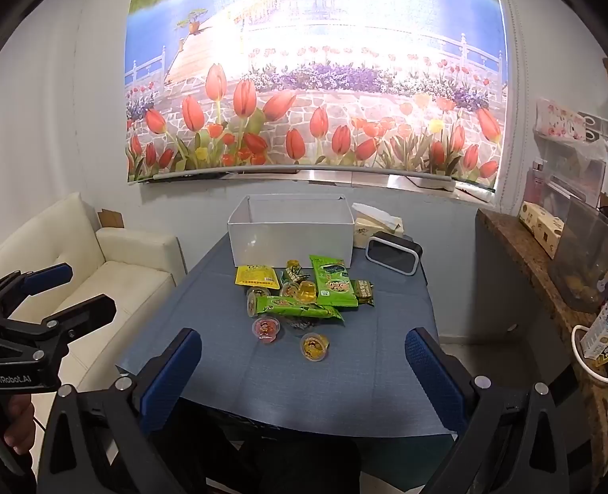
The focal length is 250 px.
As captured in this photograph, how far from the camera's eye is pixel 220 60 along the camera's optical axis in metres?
0.589

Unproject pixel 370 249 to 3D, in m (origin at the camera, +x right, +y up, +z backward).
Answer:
(0.169, -0.006, -0.605)

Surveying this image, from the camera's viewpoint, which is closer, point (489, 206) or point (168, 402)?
point (168, 402)

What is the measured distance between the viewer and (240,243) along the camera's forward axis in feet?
1.840

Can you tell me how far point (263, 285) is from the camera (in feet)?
1.557

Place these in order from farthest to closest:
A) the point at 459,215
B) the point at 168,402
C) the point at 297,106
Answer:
the point at 459,215, the point at 297,106, the point at 168,402

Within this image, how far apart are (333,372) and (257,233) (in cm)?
33.6

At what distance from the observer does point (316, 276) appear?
0.483 metres

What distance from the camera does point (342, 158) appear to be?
742mm

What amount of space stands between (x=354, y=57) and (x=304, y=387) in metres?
0.821

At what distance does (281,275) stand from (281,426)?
34.7 cm

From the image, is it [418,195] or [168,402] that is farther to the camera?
[418,195]

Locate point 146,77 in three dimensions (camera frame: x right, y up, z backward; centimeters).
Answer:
(-60.2, 67.0, -63.1)

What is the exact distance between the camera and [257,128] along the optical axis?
71.3 cm

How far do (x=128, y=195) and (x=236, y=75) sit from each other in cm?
80.7

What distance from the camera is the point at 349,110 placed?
653 mm

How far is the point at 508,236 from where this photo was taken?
1.715ft

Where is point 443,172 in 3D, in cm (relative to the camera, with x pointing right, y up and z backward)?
(47.7, 26.0, -71.9)

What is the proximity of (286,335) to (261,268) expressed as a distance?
17.5cm

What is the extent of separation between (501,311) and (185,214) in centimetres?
154.6

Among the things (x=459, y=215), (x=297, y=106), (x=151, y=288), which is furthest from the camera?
(x=151, y=288)

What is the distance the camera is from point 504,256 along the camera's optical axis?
0.751 meters

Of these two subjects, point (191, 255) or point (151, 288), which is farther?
point (191, 255)
